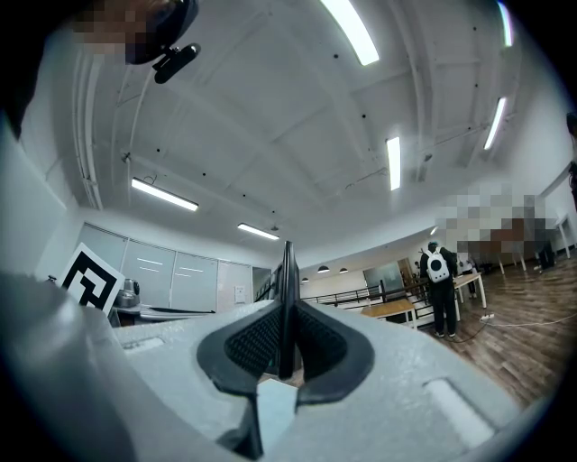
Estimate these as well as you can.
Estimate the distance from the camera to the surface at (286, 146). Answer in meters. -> 2.25 m
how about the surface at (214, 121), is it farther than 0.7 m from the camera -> Yes
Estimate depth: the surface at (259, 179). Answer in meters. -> 2.88 m
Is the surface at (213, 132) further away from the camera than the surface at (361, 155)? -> No
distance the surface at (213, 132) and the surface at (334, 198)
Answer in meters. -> 3.27 m
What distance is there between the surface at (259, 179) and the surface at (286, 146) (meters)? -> 0.96 m
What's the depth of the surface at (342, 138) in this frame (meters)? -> 2.11 m
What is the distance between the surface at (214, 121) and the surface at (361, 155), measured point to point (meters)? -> 2.82 m
